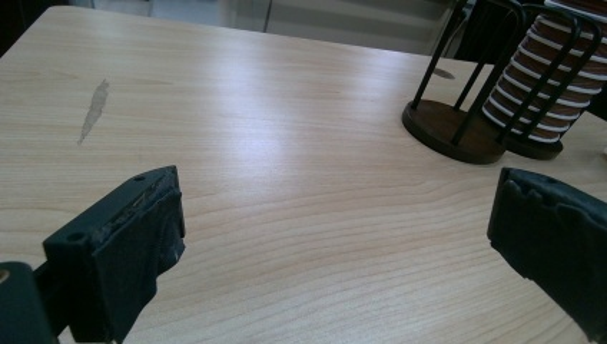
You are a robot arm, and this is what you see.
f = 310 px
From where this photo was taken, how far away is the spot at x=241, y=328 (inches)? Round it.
Depth: 5 inches.
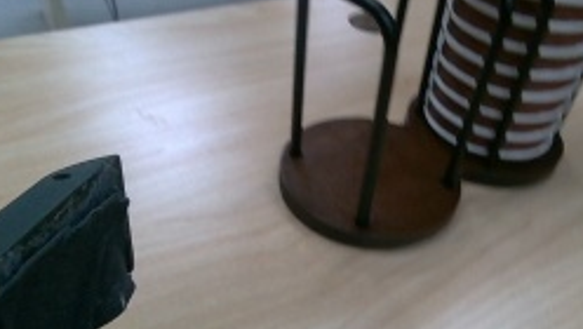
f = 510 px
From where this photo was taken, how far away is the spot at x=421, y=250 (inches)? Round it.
Depth: 11 inches.
